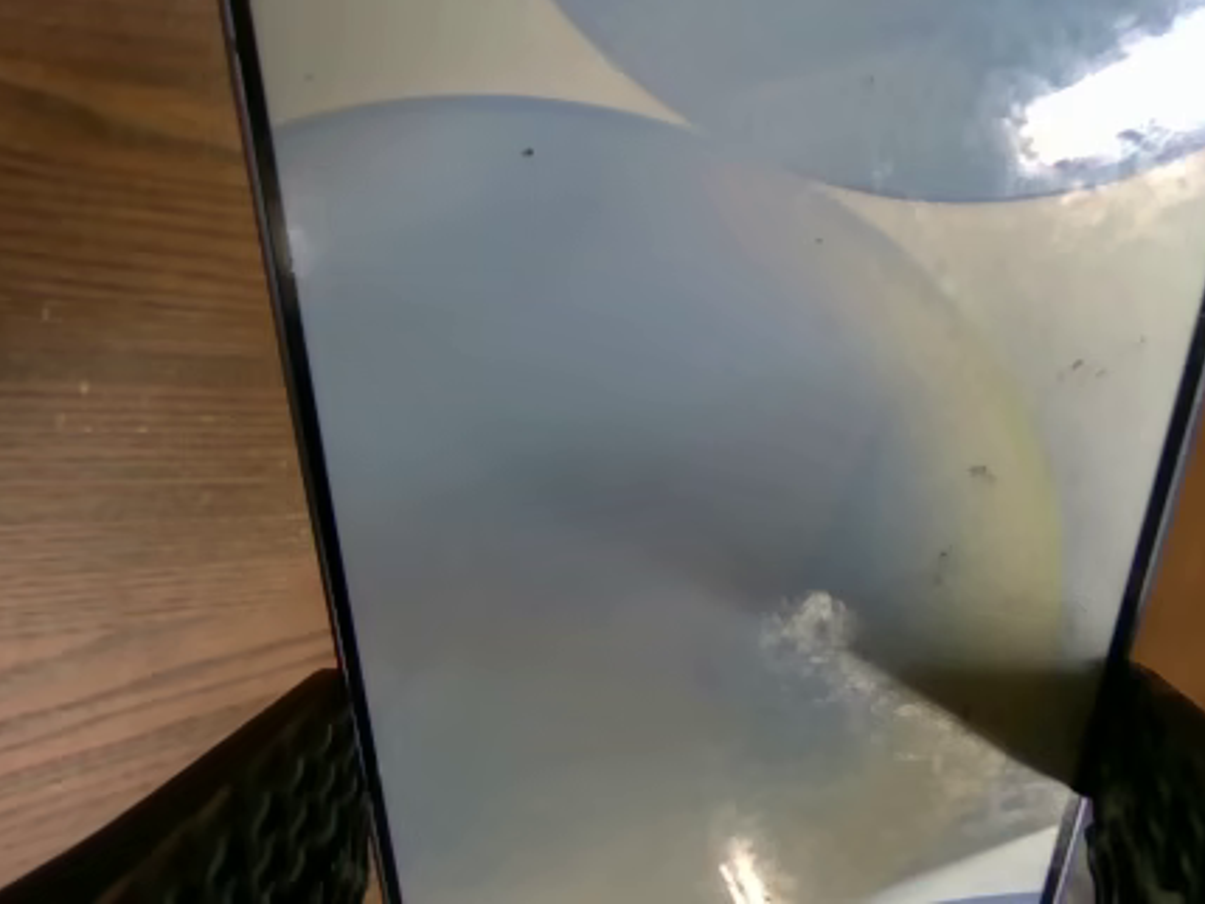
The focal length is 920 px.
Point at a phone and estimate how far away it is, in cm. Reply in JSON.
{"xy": [756, 178], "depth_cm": 6.8}
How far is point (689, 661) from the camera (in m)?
0.083
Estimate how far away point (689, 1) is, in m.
0.063
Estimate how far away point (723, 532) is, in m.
0.079
